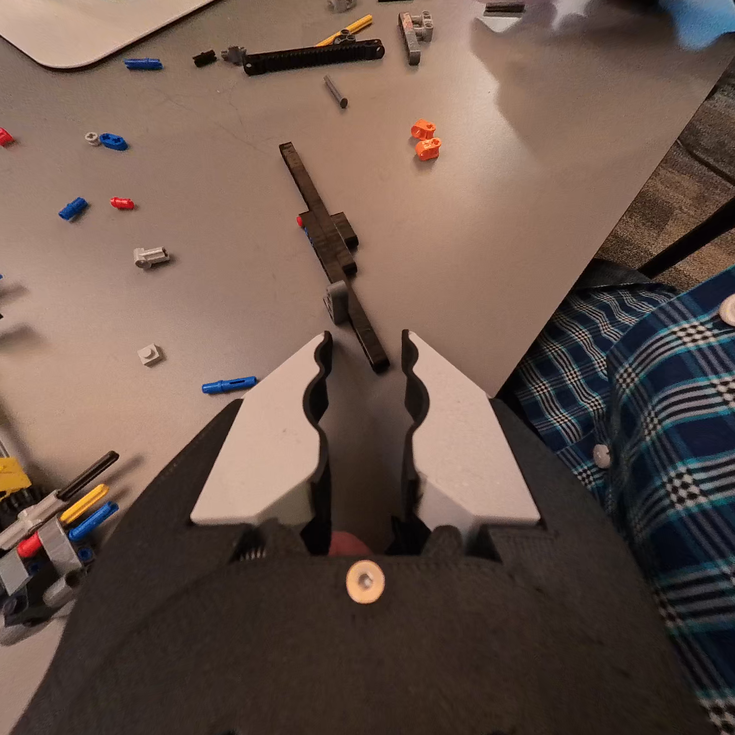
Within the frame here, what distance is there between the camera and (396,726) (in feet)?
0.120

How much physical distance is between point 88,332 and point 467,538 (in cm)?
19.1

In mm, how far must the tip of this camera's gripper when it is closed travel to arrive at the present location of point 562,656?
125

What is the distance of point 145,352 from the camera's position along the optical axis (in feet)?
0.479

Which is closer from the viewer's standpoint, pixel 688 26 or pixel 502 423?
pixel 502 423

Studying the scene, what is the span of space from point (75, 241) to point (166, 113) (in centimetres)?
11.1

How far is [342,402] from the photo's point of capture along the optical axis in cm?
14.7

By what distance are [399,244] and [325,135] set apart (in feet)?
0.325

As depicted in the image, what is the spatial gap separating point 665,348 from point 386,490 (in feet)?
0.376

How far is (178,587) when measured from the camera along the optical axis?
0.170ft

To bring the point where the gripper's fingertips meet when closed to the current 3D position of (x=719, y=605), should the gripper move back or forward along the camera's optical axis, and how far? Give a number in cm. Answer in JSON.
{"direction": "back", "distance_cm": 7.8}

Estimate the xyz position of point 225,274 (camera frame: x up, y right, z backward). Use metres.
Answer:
(0.051, -0.077, -0.168)

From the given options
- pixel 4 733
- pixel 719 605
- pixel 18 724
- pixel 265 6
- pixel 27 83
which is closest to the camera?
pixel 18 724

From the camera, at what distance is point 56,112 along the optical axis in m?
0.204

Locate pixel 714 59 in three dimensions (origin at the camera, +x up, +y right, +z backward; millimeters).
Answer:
(245, 276, -245)

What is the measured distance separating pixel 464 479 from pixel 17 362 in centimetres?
20.7

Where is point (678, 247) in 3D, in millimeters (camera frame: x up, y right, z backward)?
(178, 461, -456)

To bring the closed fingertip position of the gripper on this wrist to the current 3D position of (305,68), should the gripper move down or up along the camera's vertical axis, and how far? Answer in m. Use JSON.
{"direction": "up", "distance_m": 0.205}

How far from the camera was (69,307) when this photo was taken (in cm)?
15.8

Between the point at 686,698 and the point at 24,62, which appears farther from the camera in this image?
the point at 24,62

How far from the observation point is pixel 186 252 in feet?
0.563

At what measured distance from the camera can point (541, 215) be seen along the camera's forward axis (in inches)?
7.40

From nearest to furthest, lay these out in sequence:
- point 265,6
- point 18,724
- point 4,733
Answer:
point 18,724 < point 4,733 < point 265,6

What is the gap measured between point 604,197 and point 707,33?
227 mm

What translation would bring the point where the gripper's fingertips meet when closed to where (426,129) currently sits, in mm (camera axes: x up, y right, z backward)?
(138, 38, -46)

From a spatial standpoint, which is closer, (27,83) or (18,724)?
(18,724)

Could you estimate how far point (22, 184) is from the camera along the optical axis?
18.3 cm
